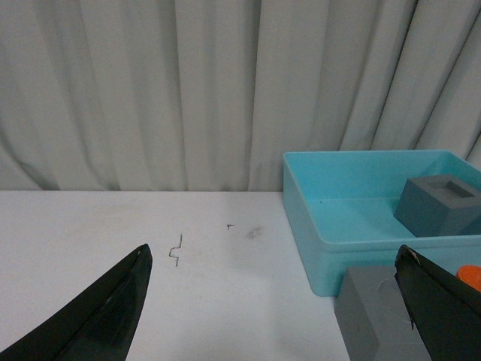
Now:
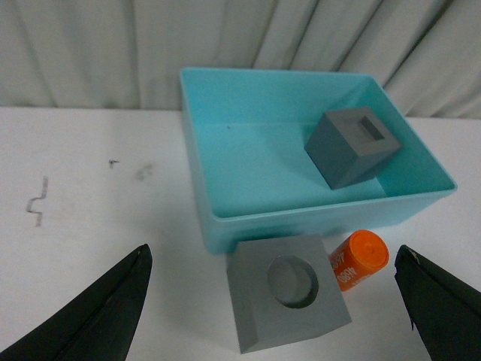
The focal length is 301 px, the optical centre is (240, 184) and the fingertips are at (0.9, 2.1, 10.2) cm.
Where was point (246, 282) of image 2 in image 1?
[359, 296]
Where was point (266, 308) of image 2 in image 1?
[382, 318]
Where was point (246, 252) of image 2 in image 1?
[355, 274]
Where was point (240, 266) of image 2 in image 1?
[351, 286]
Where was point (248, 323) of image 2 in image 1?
[365, 337]
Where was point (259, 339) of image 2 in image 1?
[380, 342]
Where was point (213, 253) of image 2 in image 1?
[320, 295]
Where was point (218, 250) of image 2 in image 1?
[324, 292]
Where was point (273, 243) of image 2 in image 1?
[380, 269]
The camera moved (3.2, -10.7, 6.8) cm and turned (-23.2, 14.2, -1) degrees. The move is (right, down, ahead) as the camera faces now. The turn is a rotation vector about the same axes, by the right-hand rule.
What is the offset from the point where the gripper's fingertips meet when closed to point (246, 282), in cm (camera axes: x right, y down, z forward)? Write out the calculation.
Same point in image 1: (359, 296)
Lens distortion: small
Corrected for the turn = (359, 296) rotated by (23.2, -14.2, 1) degrees = (273, 167)
Parallax in y = 167 - 282 = -115 px
Pixels from centre = 167 - 184 = -17 px
Depth = (focal length * move down - pixels from centre * move ahead) / parallax = (301 * (-10.7) - (-17) * 6.8) / (-115) = (-3220.7 - (-115.6)) / (-115) = -3105.1 / (-115) = 27.0 cm
Right of the camera = (x - centre x) * depth / focal length = (246 - 240) * 27.0 / 301 = 0.5 cm
Down from the camera = (y - centre y) * depth / focal length = (282 - 184) * 27.0 / 301 = 8.8 cm
Offset = (right, down, depth) - fingertips = (0.5, 8.8, 27.0) - (0.9, 2.1, 10.2) = (-0.4, 6.7, 16.8) cm
Between the fingers? no
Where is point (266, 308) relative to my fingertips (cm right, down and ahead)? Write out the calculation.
Same point in image 1: (382, 318)
Lens distortion: small
Corrected for the turn = (382, 318) rotated by (23.2, -14.2, 1) degrees = (289, 185)
Parallax in y = 185 - 308 = -123 px
Pixels from centre = 185 - 184 = 1 px
Depth = (focal length * move down - pixels from centre * move ahead) / parallax = (301 * (-10.7) - 1 * 6.8) / (-123) = (-3220.7 - 6.8) / (-123) = -3227.5 / (-123) = 26.2 cm
Right of the camera = (x - centre x) * depth / focal length = (266 - 240) * 26.2 / 301 = 2.3 cm
Down from the camera = (y - centre y) * depth / focal length = (308 - 184) * 26.2 / 301 = 10.8 cm
Offset = (right, down, depth) - fingertips = (2.3, 10.8, 26.2) - (0.9, 2.1, 10.2) = (1.4, 8.7, 16.0) cm
Between the fingers? no
